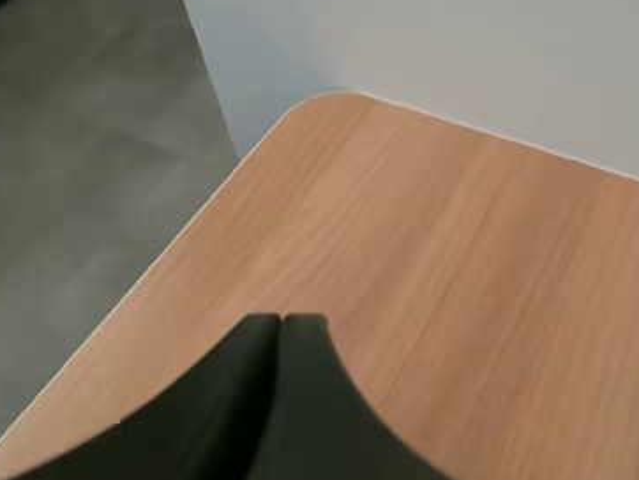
The spot at pixel (306, 165) is at a depth of 47.1 cm.
Compared with the spot at pixel (544, 309), the spot at pixel (64, 193) is farther from the lens by 115.4 cm.
The depth gap between the spot at pixel (348, 172) and the farther spot at pixel (262, 122) is 15.5 cm.
distance from the spot at pixel (64, 193) to the spot at pixel (544, 309) is roughly 134.8 cm
The distance from the spot at pixel (348, 172) to the spot at pixel (306, 165) is 3.0 cm.
Depth comparison of the spot at pixel (249, 281) and the spot at pixel (87, 85): the farther is the spot at pixel (87, 85).
